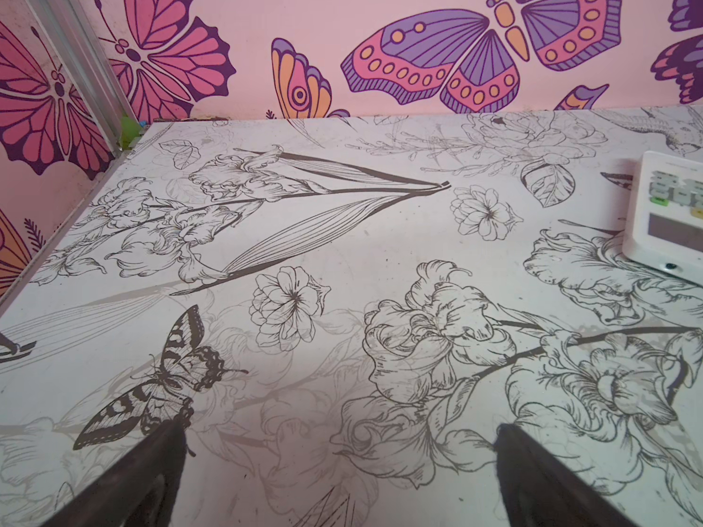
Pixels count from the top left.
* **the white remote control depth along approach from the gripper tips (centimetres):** 14
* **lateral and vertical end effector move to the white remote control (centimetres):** 24 right; 0 up
